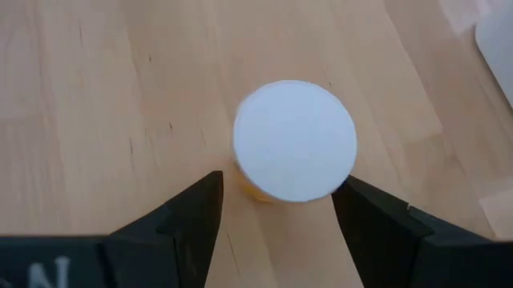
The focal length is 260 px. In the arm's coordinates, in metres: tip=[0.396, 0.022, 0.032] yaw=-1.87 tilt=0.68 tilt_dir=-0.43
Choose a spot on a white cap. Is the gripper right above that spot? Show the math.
White cap: pixel (294, 134)
Where the gripper would land: (280, 185)
Error right in the picture ≈ 0.000 m
Error up in the picture ≈ 0.013 m
Picture right, in the arm's axes = (cos(yaw), sin(yaw)) = (cos(-1.87), sin(-1.87)) = (-0.295, -0.956)
Picture up, in the arm's axes = (-sin(yaw), cos(yaw)) = (0.956, -0.295)
Move = error right × picture right + error up × picture up = 0.000 × (-0.295, -0.956) + 0.013 × (0.956, -0.295) = (0.012, -0.004) m
Target = tip + move = (0.396, 0.022) + (0.012, -0.004) = (0.408, 0.018) m
Length of the move = √(0.012² + (-0.004)²) = 0.013 m
Lined up (within 0.02 m)? 0.013 < 0.02, so yes
